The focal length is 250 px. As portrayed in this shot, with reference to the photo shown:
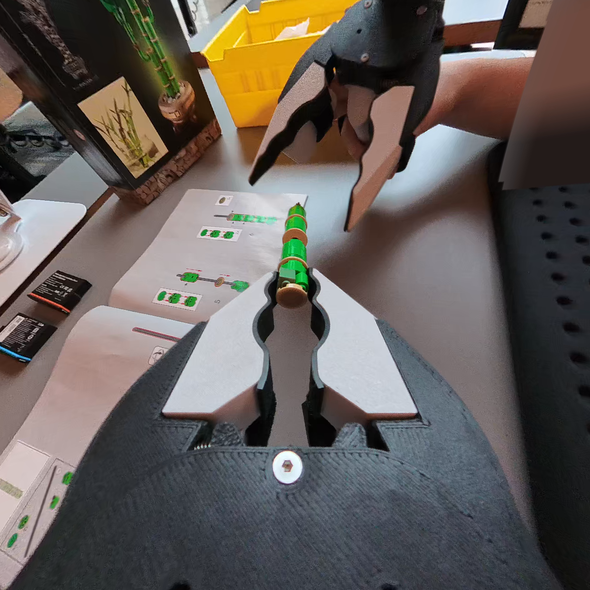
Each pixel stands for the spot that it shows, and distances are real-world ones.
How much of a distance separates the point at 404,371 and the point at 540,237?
0.759 feet

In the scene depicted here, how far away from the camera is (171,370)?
0.076 metres

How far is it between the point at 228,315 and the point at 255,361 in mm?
27

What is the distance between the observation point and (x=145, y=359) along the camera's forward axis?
0.213 metres

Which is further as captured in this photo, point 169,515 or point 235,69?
point 235,69

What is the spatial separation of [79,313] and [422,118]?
363 mm

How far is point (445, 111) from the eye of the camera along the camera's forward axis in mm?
229

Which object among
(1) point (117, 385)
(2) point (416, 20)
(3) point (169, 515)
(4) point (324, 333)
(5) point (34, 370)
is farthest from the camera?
(5) point (34, 370)

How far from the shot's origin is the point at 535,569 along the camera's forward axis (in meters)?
0.041

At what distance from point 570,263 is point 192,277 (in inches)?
13.16

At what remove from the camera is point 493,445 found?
160mm

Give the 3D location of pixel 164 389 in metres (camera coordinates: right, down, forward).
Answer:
(-0.037, 0.027, 0.070)

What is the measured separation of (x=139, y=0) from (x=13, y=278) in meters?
0.353

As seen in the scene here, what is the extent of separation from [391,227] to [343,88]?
0.435 feet

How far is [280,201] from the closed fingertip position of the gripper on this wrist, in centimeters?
19.3

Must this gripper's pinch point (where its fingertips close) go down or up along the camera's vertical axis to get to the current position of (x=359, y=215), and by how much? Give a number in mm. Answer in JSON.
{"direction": "up", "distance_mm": 44}

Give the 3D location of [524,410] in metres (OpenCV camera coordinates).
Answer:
(0.151, 0.076, 0.163)

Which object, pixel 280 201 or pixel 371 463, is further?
pixel 280 201

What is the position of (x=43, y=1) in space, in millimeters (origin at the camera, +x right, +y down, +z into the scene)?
(-217, -254, 214)

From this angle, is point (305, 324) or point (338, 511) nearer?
point (338, 511)

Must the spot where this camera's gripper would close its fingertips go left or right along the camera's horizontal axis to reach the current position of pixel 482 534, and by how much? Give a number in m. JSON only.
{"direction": "right", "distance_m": 0.032}

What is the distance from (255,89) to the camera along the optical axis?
0.368 meters

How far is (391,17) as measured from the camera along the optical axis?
172mm

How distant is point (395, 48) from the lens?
16.9 centimetres

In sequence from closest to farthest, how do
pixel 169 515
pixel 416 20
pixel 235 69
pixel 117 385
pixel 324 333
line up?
1. pixel 169 515
2. pixel 324 333
3. pixel 416 20
4. pixel 117 385
5. pixel 235 69

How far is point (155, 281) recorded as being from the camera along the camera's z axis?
0.269 m

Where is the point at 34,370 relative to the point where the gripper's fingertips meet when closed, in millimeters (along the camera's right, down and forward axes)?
(-252, 87, 87)
